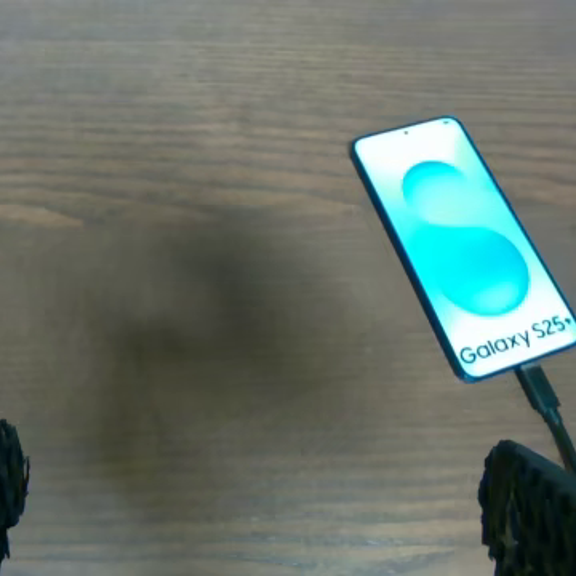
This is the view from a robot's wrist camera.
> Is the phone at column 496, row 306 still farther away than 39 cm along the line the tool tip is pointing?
no
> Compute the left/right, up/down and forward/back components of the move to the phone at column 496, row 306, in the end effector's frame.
13.3 cm right, 6.1 cm down, 17.9 cm forward
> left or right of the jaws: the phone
right
